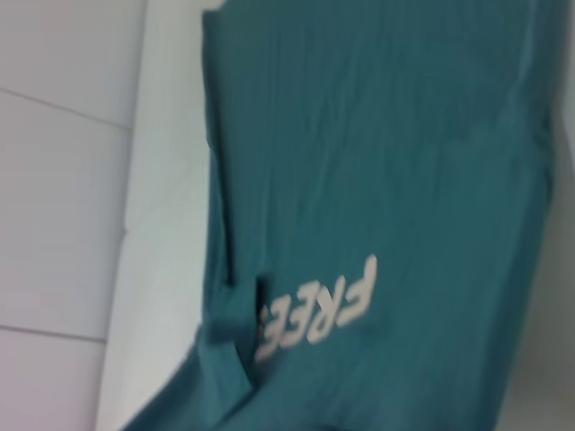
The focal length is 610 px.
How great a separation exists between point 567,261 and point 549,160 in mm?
53

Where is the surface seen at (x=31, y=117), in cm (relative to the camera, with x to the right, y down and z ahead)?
(-42.7, -16.4, 104.7)

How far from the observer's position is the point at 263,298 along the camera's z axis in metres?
0.533

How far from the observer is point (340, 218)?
0.463 m

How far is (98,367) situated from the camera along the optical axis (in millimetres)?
983

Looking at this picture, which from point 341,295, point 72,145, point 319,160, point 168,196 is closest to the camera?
point 341,295

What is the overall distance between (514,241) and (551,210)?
2.4 centimetres

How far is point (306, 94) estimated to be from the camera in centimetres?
56.8

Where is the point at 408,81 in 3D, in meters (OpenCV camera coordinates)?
(0.085, -0.095, 0.431)

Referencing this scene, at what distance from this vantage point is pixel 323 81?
0.544 meters

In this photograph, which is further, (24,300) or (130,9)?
(130,9)

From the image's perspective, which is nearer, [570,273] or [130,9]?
[570,273]

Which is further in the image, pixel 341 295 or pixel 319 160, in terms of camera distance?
pixel 319 160

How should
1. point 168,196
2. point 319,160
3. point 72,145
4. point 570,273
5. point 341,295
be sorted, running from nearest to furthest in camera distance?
point 570,273 < point 341,295 < point 319,160 < point 168,196 < point 72,145

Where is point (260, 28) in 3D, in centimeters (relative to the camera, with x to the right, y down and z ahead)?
(-3.0, -21.3, 70.2)

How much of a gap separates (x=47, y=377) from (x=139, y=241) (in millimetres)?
243

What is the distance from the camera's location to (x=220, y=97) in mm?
765

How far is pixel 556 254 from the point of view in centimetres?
30.3

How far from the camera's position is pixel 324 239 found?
0.476 m

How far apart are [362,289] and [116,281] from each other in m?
0.688

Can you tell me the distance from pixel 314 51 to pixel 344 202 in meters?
0.182

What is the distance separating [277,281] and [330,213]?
8.4 centimetres

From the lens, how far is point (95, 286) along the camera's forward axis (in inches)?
40.04
